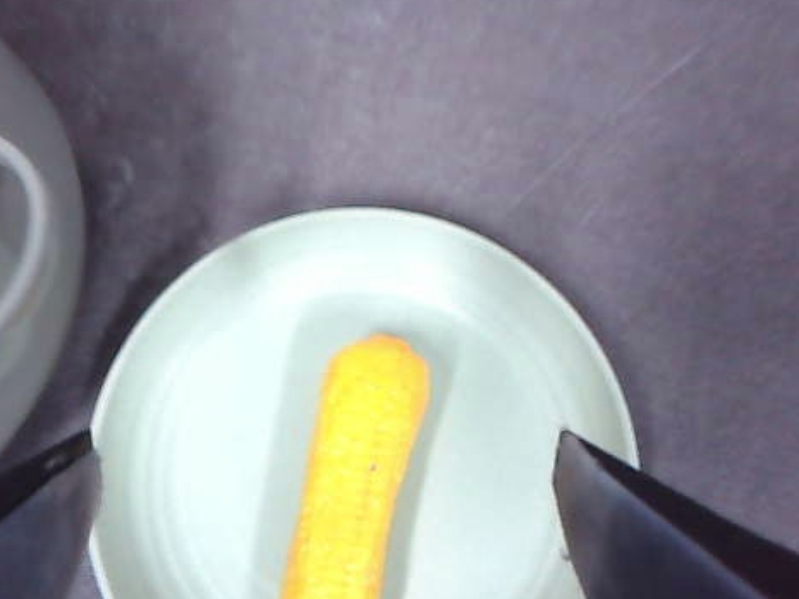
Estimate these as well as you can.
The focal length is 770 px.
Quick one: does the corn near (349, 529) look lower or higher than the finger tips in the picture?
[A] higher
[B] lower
[B] lower
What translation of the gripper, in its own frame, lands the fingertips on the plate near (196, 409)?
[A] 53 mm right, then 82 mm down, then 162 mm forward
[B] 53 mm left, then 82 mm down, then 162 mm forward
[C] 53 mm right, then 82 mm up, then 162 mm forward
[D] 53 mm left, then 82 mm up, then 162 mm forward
[B] 53 mm left, then 82 mm down, then 162 mm forward
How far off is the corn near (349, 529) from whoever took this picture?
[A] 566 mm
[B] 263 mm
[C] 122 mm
[B] 263 mm
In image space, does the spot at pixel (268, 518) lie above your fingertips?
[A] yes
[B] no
[B] no
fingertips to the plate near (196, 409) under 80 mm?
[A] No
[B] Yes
[A] No
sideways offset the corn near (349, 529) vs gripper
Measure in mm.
8 mm right
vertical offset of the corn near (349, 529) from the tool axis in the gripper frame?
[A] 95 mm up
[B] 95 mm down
[B] 95 mm down
